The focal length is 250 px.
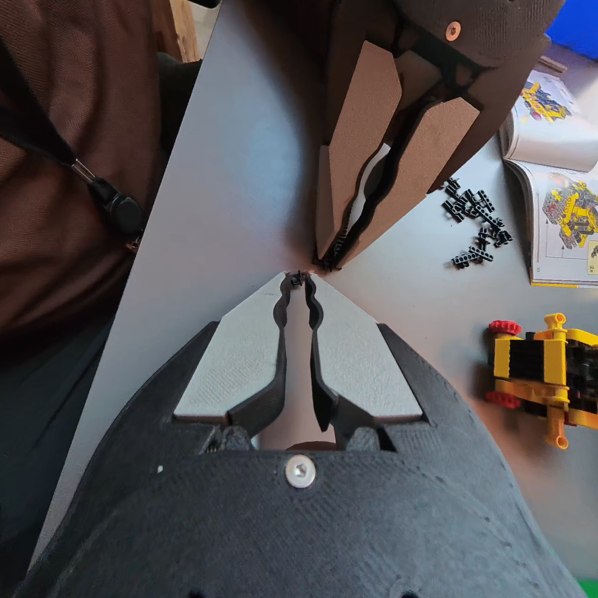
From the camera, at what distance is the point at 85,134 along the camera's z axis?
6.91 inches

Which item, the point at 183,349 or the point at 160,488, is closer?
the point at 160,488

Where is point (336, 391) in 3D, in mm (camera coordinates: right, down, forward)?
(11, 26, 70)

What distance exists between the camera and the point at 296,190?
0.591 ft

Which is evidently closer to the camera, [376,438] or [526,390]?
[376,438]

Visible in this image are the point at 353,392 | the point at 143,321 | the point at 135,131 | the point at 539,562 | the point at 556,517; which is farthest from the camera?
the point at 135,131

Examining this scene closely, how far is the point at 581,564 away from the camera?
0.16 m

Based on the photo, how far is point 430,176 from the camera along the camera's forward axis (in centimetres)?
13.3

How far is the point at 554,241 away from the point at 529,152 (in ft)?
0.29

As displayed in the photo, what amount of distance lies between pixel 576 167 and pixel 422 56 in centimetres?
24.3

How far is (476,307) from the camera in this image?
0.618 ft

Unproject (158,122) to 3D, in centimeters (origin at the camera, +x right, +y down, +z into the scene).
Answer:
(-12.5, -15.6, 22.2)

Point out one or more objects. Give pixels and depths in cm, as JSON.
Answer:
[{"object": "black lanyard clip", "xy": [113, 204], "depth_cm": 19.8}, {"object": "small black track link", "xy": [297, 279], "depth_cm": 16.2}]

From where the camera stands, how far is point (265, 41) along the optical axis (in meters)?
0.20

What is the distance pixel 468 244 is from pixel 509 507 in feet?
0.65

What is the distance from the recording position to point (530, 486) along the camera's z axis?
0.541 ft

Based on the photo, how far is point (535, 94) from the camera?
24.0 cm

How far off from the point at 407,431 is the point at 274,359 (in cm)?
4.1
